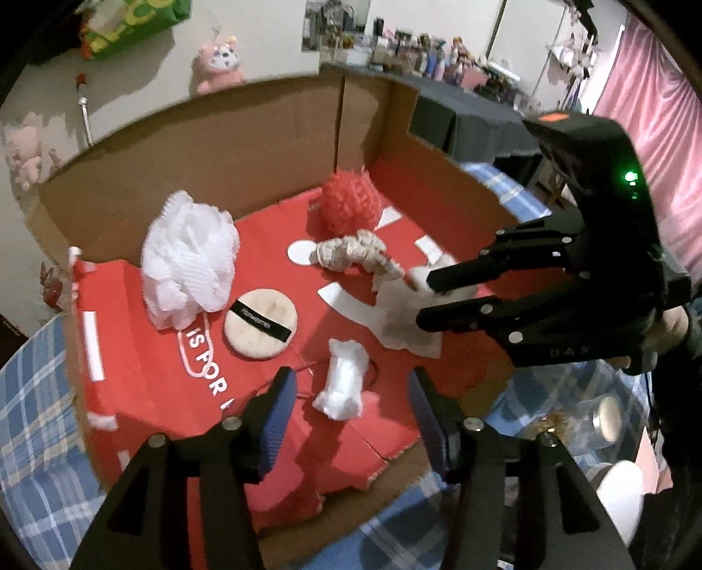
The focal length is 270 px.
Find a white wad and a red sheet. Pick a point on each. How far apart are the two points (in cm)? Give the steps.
White wad: pixel (342, 386), depth: about 15.5 cm
Red sheet: pixel (145, 395), depth: about 13.5 cm
Difference across the image: about 13.5 cm
Depth difference = 15.5 - 13.5 = 2.0 cm
Distance = sqrt(difference across the image^2 + depth difference^2) = sqrt(13.5^2 + 2.0^2) = 13.6 cm
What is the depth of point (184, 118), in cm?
13.5
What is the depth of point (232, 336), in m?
0.175
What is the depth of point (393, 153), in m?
0.282
